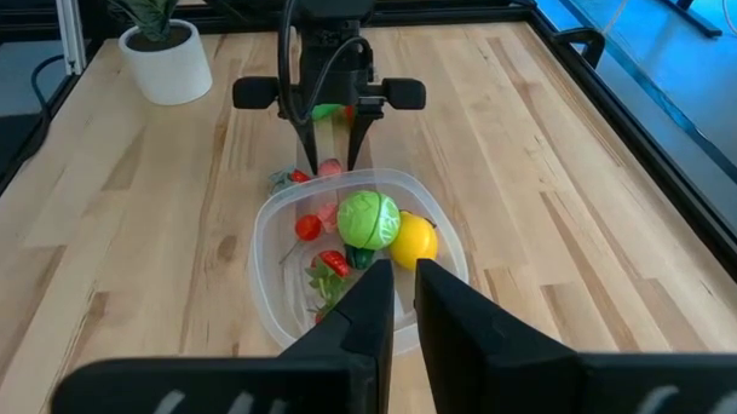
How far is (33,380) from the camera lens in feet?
1.008

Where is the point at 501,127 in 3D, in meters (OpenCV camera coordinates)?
(0.179, -0.107, 0.527)

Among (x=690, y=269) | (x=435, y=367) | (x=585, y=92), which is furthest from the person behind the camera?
(x=585, y=92)

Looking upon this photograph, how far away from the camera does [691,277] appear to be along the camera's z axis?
0.376 meters

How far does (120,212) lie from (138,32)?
0.911 feet

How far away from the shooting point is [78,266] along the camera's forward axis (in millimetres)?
378

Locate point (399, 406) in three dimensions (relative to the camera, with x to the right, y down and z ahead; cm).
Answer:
(2.4, 15.2, 29.8)

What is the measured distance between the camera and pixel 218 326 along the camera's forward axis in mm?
339

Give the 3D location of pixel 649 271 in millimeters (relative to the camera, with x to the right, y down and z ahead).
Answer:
(275, 63, 379)

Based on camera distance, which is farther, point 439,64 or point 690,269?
point 439,64

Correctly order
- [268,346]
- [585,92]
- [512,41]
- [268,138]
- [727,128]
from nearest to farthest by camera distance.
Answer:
[268,346], [268,138], [585,92], [512,41], [727,128]

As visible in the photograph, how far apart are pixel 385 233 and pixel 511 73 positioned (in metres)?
0.423

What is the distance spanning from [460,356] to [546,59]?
2.293 feet

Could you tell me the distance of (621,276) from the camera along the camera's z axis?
376 millimetres

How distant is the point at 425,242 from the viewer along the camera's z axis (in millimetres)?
352

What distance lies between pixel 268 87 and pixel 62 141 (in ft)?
1.105

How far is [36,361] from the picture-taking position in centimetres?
31.7

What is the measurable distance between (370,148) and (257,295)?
234 millimetres

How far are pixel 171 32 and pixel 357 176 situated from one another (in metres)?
0.360

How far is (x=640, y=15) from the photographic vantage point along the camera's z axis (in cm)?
321.9

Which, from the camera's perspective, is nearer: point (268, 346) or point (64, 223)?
point (268, 346)

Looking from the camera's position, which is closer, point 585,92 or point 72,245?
point 72,245

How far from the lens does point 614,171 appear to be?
1.552 ft
